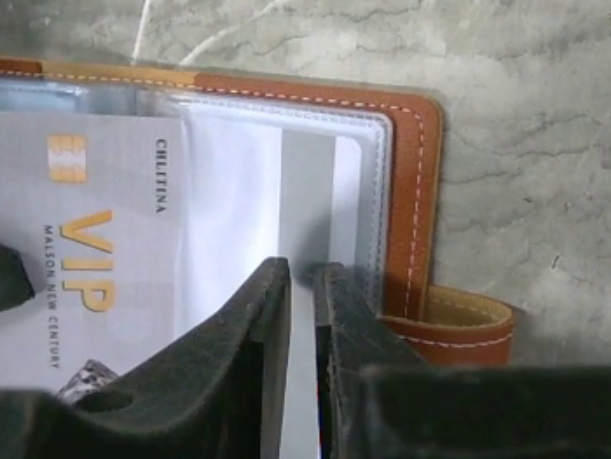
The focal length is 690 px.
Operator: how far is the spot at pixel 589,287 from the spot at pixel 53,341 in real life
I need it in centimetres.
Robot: 13 cm.
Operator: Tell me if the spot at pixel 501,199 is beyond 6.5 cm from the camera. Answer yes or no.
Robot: Yes.
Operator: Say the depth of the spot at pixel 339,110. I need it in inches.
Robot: 6 in.
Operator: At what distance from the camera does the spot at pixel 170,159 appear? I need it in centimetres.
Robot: 16 cm.
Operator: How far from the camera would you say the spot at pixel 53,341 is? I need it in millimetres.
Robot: 180 mm.
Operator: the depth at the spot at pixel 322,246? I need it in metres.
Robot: 0.15 m.
